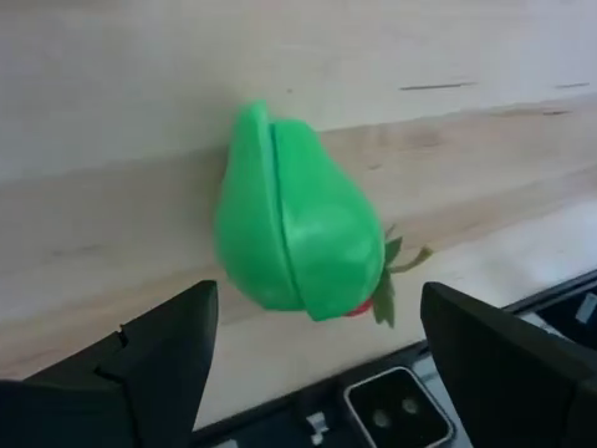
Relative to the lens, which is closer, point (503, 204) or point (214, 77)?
point (214, 77)

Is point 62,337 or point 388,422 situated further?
point 388,422

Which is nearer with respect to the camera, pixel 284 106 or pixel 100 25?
pixel 100 25

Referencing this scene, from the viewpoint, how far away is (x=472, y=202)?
0.668ft

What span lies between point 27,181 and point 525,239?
0.25 m

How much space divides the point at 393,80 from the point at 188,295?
0.11m

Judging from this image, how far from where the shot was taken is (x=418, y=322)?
23.4 cm

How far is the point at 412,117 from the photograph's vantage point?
16.0cm

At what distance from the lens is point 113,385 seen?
0.06 meters

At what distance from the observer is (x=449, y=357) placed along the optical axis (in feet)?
0.30

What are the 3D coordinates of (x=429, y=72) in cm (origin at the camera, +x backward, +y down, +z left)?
(-15.3, -5.7, -4.9)

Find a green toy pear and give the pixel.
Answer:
(300, 244)

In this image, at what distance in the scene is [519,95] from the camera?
183 millimetres

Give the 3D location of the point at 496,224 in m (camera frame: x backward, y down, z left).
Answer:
(-0.223, 0.000, -0.108)

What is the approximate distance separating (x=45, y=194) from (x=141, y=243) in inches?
1.28

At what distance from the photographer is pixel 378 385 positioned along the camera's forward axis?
21.1cm

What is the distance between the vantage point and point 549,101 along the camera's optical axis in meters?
0.20

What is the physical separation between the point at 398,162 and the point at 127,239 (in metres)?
0.11
